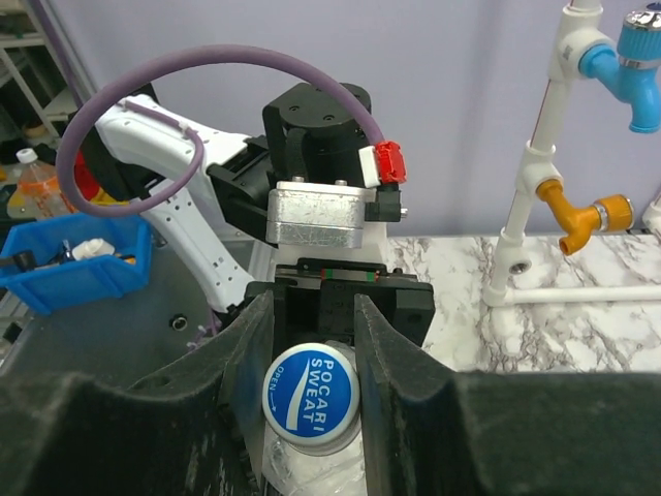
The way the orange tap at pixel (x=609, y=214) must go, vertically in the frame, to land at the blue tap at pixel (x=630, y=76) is up.
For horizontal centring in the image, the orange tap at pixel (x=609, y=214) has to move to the left.
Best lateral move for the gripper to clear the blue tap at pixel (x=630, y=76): left.
